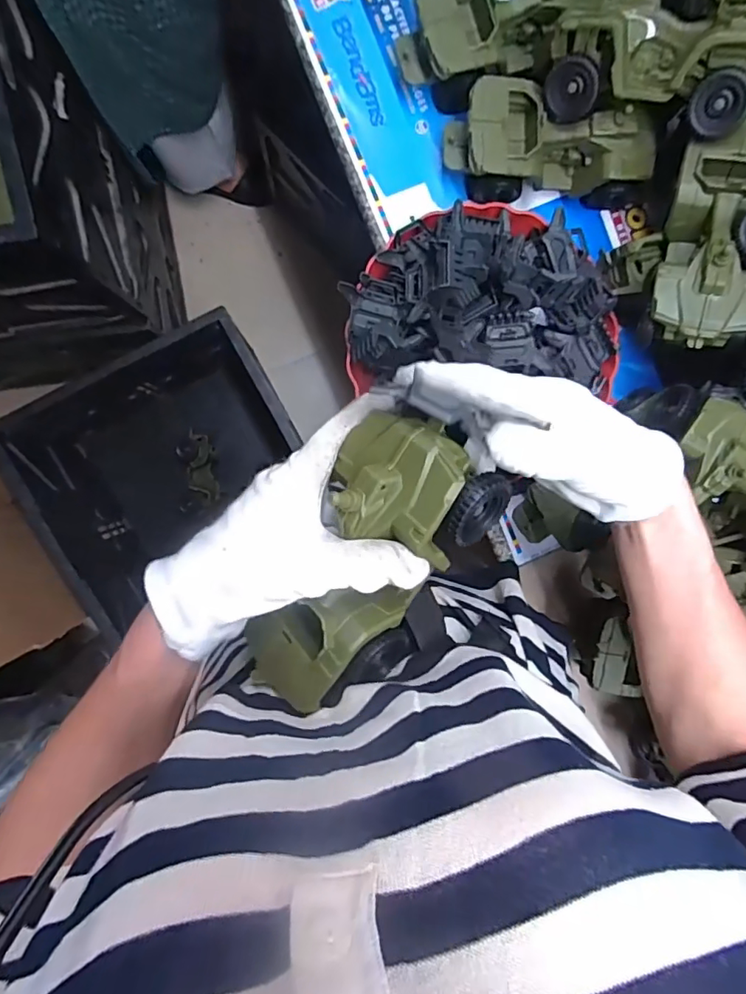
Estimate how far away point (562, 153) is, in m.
0.45
